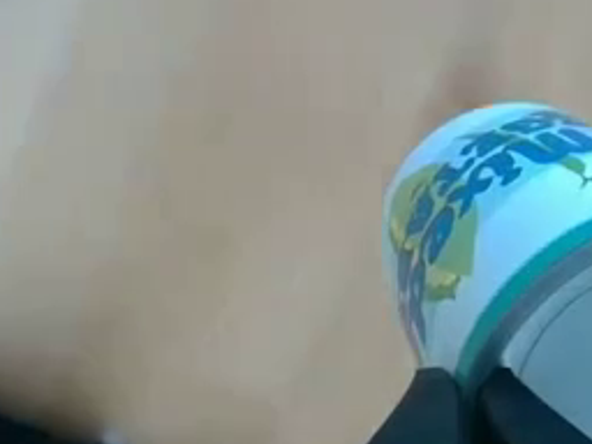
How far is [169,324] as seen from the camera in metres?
0.330

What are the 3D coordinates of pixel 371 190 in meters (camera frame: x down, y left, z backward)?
(-0.013, -0.033, -0.325)

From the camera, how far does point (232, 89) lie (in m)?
0.314

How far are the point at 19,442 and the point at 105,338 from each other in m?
0.053

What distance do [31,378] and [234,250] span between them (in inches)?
4.02

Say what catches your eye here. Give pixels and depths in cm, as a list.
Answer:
- white-and-teal can (570, 246): 9.8 cm

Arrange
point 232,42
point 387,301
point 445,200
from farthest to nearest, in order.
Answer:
point 387,301
point 232,42
point 445,200

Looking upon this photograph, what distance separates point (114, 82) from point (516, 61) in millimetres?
167

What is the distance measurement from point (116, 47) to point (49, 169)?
5.6 cm

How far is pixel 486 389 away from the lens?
9.4 centimetres

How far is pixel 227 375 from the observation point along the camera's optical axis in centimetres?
33.6

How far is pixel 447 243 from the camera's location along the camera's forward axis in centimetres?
12.2

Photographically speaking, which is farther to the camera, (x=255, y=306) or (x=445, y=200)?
(x=255, y=306)

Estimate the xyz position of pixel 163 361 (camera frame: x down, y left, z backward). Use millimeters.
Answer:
(61, 57, -333)

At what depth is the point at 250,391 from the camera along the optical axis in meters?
0.338

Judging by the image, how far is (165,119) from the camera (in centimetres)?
31.5

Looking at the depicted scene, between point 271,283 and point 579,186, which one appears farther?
point 271,283

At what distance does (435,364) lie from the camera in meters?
0.109
